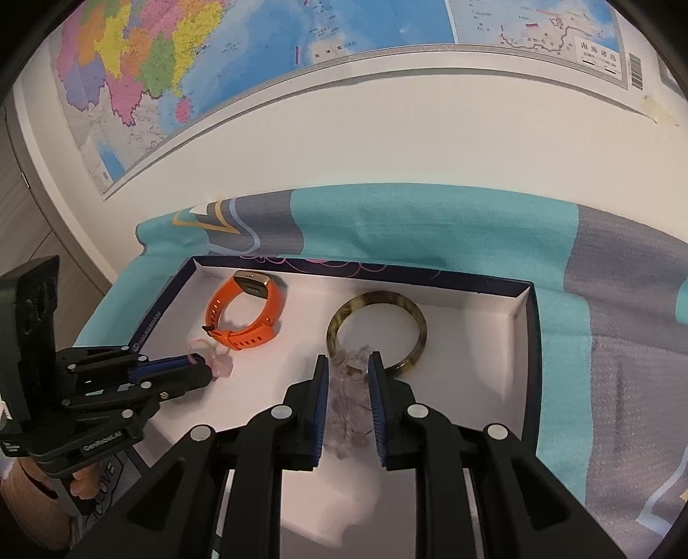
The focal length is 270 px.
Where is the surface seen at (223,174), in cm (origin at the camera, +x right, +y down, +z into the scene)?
(-14.3, -14.4, 26.2)

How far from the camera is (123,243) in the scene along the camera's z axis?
1.908 feet

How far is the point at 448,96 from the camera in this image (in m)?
0.13

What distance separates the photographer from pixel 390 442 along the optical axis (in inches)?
2.72

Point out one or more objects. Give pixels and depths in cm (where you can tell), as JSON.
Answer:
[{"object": "clear crystal bracelet", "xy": [348, 400]}, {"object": "orange watch", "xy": [244, 316], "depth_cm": 20.4}, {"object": "tortoiseshell bangle", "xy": [379, 331]}]

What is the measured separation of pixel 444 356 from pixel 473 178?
0.14 metres

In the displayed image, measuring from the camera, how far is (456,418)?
11.9cm

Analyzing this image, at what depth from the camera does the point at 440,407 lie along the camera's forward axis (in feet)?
0.41

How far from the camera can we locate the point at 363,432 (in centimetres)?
12.7

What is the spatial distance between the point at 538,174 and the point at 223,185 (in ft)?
1.06

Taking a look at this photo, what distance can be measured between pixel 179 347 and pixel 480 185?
29.0cm

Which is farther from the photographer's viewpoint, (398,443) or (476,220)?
(476,220)

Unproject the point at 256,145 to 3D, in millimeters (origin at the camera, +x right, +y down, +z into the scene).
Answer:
(-87, -150, 219)

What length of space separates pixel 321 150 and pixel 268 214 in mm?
90

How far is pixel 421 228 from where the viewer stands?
202 mm

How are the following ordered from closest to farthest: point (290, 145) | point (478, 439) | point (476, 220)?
point (478, 439) < point (476, 220) < point (290, 145)

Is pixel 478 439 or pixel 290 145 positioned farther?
pixel 290 145

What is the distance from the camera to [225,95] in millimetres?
178
